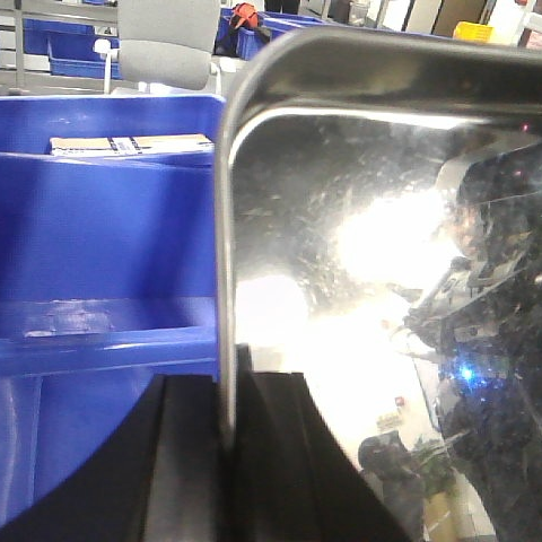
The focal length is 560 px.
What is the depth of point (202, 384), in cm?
10.8
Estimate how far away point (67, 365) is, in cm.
30.6
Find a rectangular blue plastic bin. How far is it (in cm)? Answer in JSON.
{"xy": [41, 282], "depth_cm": 58.9}
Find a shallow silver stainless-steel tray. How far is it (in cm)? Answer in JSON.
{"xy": [404, 189], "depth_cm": 19.3}
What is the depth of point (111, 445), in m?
0.09
